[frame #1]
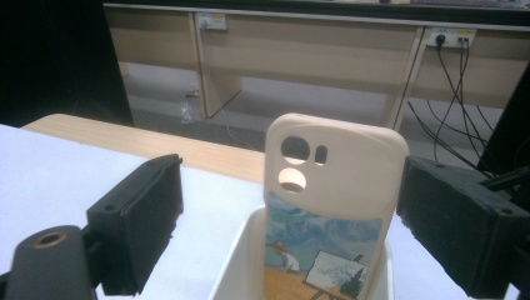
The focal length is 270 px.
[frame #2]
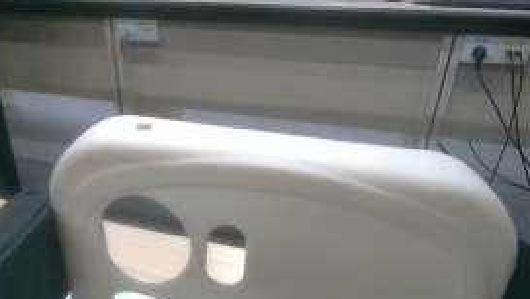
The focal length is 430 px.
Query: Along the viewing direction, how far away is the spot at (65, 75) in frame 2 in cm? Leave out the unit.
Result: 173.3
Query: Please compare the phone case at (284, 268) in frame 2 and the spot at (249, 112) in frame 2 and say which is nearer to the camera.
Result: phone case at (284, 268) in frame 2
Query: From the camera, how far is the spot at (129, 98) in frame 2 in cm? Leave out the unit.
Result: 172.7
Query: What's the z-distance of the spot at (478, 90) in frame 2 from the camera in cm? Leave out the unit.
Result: 142.3
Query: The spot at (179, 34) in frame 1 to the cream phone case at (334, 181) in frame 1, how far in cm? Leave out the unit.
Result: 170.6
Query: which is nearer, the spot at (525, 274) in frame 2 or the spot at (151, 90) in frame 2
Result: spot at (525, 274) in frame 2
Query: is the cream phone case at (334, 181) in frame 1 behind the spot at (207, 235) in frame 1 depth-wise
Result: no
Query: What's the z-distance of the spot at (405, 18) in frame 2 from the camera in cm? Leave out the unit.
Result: 104.1
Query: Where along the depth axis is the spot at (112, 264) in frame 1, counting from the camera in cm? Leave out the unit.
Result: 6.6
